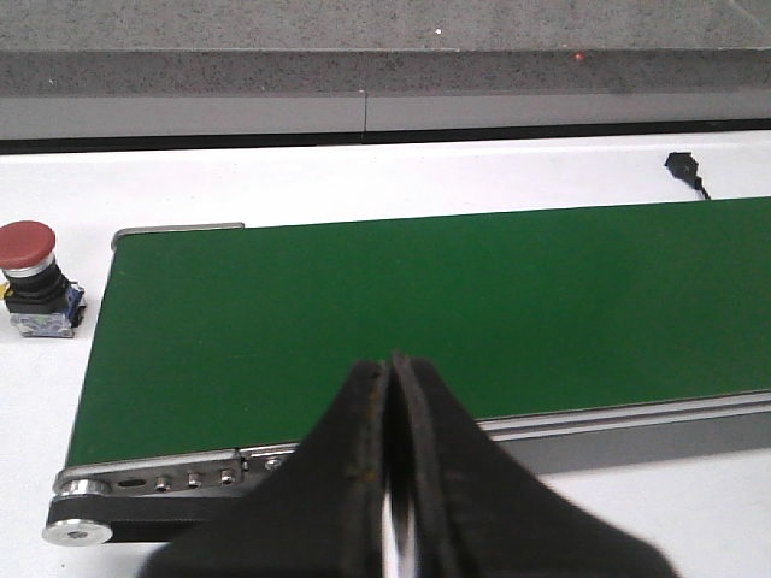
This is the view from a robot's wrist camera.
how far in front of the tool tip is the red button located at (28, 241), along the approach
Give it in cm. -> That'd be 24.1 centimetres.
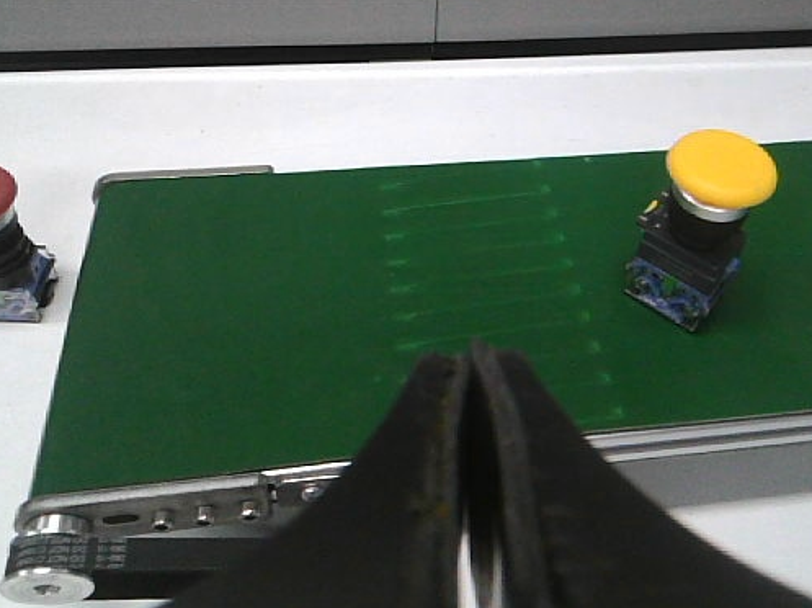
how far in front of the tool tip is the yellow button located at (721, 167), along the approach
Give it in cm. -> That'd be 18.4 centimetres.
